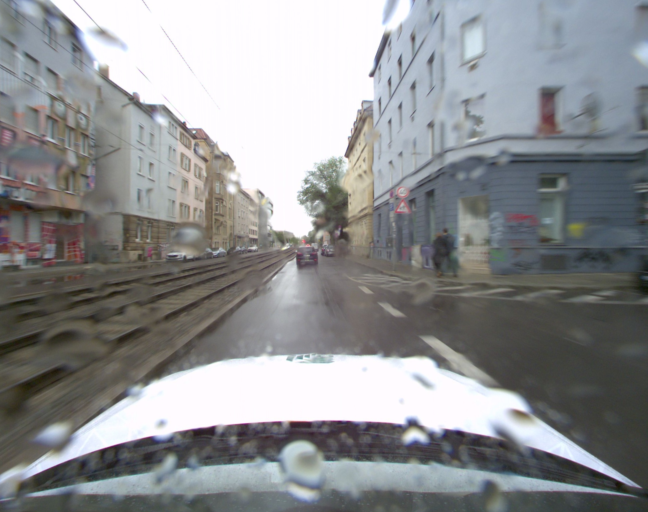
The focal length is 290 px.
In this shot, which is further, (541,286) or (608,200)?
(608,200)

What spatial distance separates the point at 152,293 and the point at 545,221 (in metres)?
14.8

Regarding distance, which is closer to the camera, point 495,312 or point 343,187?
point 495,312

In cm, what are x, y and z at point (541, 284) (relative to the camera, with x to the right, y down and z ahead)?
(678, 87, 954)

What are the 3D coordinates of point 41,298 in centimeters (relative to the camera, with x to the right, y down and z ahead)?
(-794, 118, 761)

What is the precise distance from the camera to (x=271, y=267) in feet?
65.3

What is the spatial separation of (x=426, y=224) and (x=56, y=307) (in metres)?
14.7

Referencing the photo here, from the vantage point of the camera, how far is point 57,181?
752 inches

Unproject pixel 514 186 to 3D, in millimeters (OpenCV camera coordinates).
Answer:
(7258, -2659, 11446)

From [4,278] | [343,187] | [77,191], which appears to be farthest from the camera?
[343,187]

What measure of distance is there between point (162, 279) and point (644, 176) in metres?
20.7

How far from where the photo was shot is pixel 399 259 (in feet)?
65.4

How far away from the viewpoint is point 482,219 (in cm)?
1212

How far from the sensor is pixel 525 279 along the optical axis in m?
10.7

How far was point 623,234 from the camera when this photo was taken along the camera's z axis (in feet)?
38.7

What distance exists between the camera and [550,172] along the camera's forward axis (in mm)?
11735

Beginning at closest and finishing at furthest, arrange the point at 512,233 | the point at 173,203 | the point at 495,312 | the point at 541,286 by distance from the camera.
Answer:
1. the point at 495,312
2. the point at 541,286
3. the point at 512,233
4. the point at 173,203

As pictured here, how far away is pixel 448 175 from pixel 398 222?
7189 millimetres

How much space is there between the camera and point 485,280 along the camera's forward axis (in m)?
10.5

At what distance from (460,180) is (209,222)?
144ft

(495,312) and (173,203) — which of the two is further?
(173,203)

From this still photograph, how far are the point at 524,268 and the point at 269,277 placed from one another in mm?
10474

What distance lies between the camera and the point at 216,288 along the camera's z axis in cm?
1048
